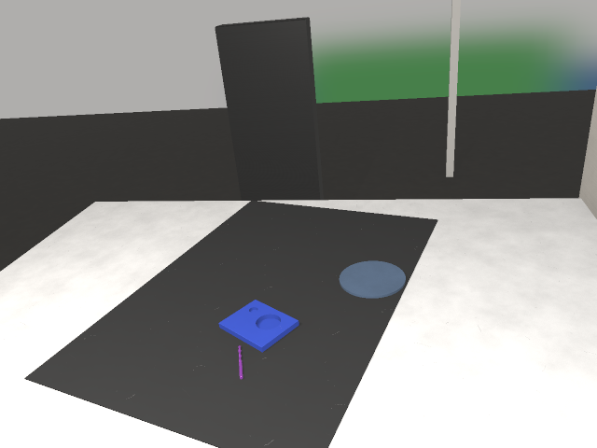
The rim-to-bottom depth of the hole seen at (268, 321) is 8 mm.
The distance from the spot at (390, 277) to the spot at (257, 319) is 223 mm.
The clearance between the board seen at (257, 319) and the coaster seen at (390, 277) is 104 mm.
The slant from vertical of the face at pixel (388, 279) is 90°.
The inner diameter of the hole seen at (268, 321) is 36 mm.
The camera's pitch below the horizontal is 26°.
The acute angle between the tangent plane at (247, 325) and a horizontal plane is 0°.
